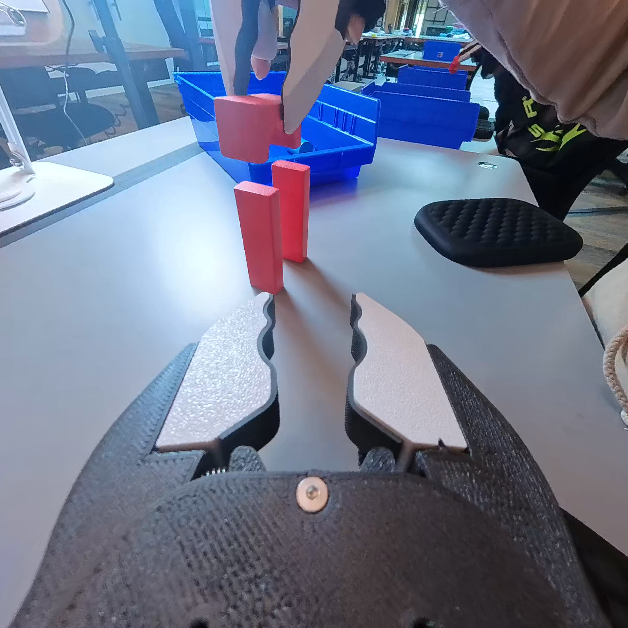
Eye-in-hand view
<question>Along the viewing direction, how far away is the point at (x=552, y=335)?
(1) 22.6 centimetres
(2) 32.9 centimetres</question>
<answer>(1)</answer>
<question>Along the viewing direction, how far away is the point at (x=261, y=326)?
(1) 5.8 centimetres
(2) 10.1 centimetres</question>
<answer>(2)</answer>
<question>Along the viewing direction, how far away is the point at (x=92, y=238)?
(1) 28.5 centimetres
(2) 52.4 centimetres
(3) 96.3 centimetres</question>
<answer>(1)</answer>
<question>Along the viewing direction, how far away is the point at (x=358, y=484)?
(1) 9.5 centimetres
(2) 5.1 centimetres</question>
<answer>(2)</answer>
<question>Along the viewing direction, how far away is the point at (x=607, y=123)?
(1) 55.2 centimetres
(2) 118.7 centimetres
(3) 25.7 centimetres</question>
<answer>(3)</answer>
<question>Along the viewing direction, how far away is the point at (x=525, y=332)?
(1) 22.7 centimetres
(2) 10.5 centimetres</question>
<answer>(1)</answer>
